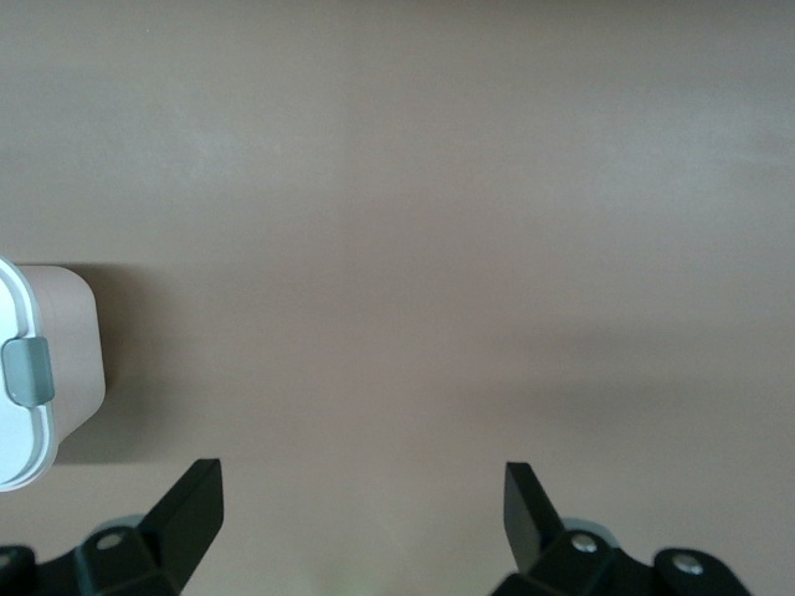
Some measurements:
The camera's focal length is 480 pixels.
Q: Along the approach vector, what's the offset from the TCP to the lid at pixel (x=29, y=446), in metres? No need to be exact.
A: Roughly 0.28 m
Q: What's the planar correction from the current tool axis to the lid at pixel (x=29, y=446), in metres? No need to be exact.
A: 0.34 m left, then 0.11 m down
